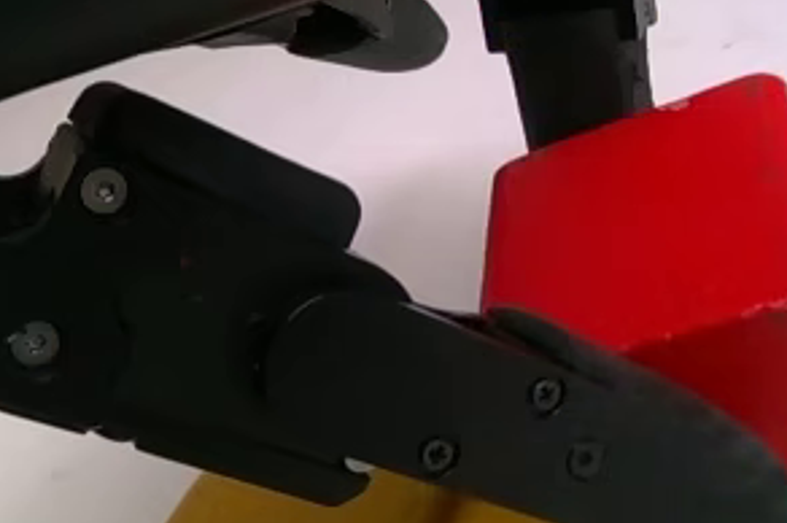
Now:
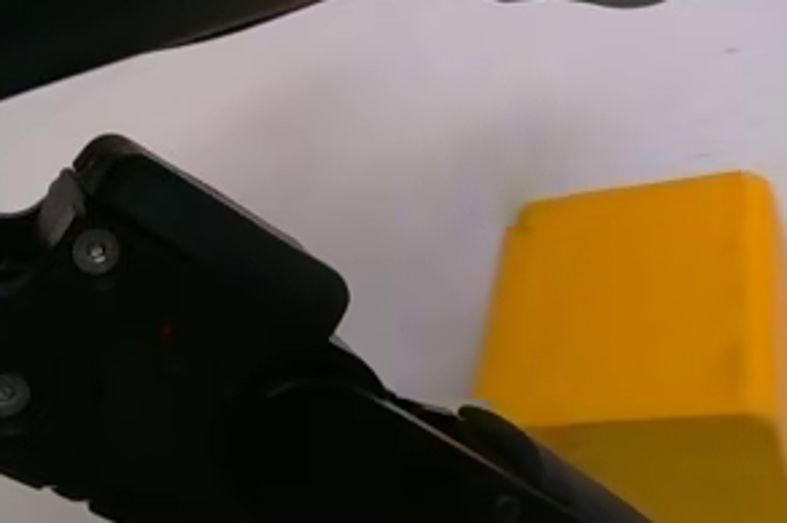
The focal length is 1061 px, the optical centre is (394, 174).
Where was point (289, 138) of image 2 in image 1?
hidden
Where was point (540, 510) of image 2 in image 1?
on the gripper
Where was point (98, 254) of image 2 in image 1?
on the gripper
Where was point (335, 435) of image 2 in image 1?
on the gripper
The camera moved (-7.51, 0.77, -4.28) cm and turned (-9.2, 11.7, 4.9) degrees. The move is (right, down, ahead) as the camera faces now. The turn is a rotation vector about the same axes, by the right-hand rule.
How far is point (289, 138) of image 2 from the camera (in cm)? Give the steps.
Same point in image 1: hidden, so can't triangulate
Depth by eye ≈ 31.4 cm
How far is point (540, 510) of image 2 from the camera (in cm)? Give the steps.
Same point in image 1: it moves with the camera, so can't triangulate
Depth by eye ≈ 9.5 cm
